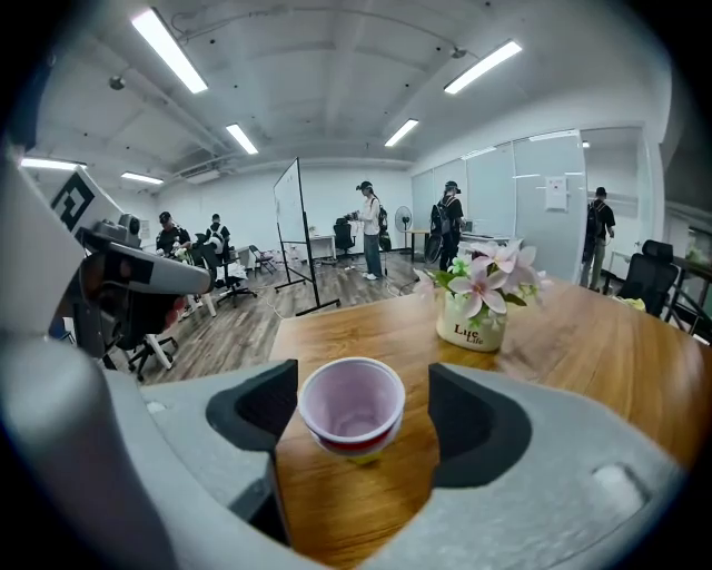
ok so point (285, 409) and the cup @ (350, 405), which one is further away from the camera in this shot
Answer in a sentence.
I think the cup @ (350, 405).

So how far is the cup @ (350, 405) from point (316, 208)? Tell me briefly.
Close to 490.7 cm.

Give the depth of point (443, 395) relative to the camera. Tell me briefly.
Close to 6.4 cm.

